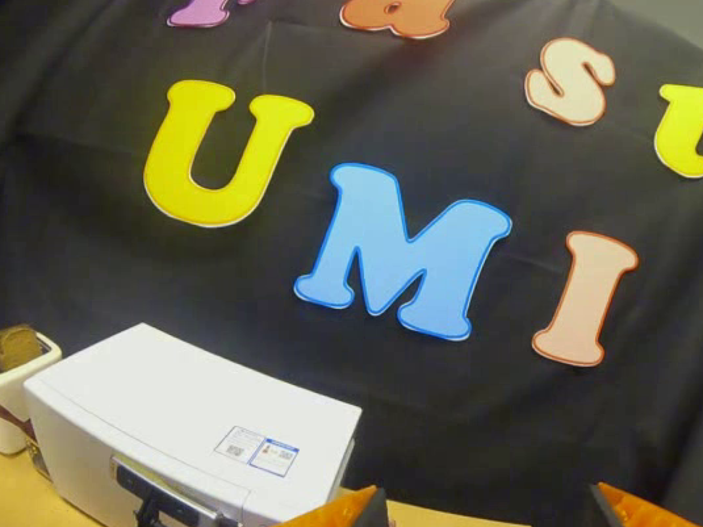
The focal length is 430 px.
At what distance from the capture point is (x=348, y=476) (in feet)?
2.445

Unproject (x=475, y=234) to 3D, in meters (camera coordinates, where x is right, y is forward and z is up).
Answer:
(0.216, 0.724, 0.060)

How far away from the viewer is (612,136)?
2.325ft

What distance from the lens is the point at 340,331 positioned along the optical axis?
2.452 feet

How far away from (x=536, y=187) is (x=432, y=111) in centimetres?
25.4

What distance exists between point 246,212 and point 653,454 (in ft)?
3.375

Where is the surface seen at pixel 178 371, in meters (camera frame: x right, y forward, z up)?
(-0.261, 0.558, -0.158)

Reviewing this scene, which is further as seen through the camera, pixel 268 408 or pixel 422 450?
pixel 422 450

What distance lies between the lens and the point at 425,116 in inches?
28.73

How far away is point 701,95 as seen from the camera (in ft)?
2.270

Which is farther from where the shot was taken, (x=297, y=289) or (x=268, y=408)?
(x=297, y=289)

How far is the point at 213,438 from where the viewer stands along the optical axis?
43.1cm

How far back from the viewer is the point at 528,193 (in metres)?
0.718

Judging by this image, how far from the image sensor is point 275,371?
0.762 metres

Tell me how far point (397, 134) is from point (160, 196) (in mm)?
467

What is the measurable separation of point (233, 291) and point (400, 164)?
1.283ft

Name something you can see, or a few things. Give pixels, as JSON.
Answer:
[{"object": "white toaster", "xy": [4, 388]}]
